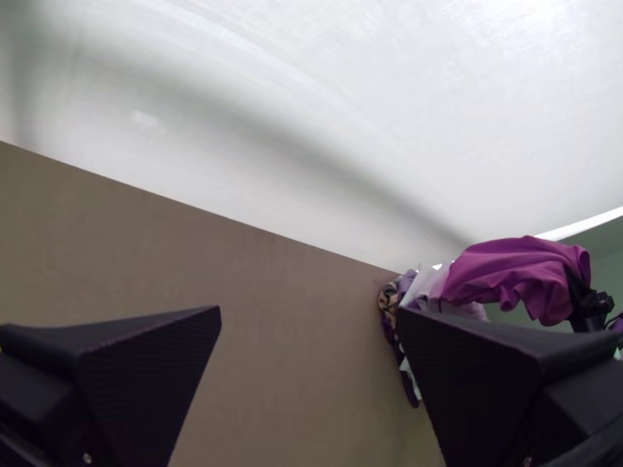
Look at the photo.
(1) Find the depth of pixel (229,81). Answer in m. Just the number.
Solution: 0.317
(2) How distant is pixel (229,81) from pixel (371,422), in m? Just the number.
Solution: 0.647
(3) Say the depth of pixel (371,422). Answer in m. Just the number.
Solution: 0.519
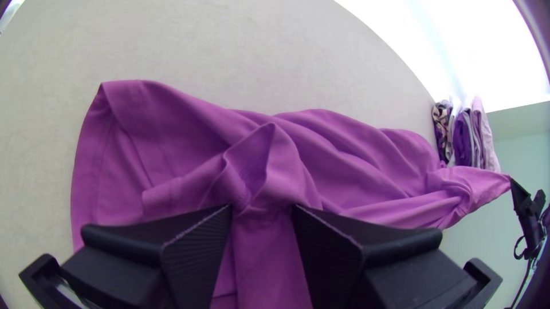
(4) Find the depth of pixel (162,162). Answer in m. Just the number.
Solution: 0.113
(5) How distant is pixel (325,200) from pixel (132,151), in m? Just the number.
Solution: 0.152
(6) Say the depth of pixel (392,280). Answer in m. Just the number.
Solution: 0.034
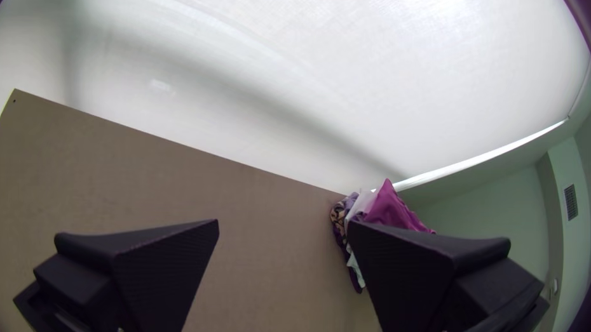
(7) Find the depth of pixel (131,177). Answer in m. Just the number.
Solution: 0.299
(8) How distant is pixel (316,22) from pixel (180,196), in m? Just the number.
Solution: 0.372
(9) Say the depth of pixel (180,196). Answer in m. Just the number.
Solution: 0.358
